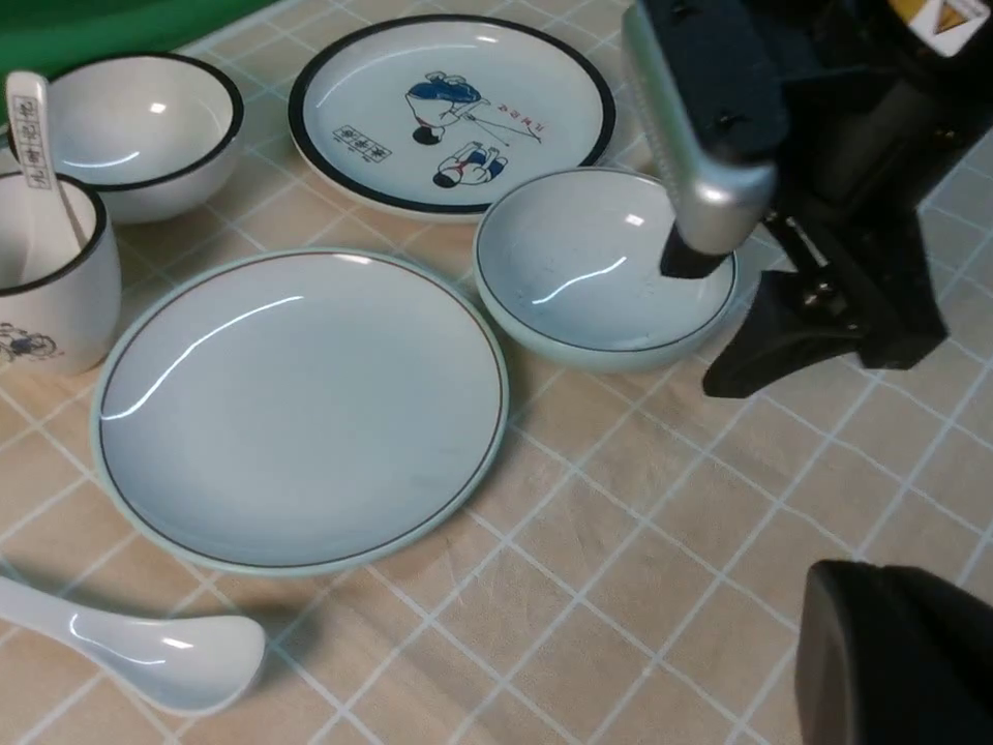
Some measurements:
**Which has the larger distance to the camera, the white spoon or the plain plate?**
the plain plate

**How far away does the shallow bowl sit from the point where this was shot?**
Close to 49.4 cm.

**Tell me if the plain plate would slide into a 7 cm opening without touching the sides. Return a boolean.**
False

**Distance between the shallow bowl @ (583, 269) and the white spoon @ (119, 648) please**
Around 28.1 cm.

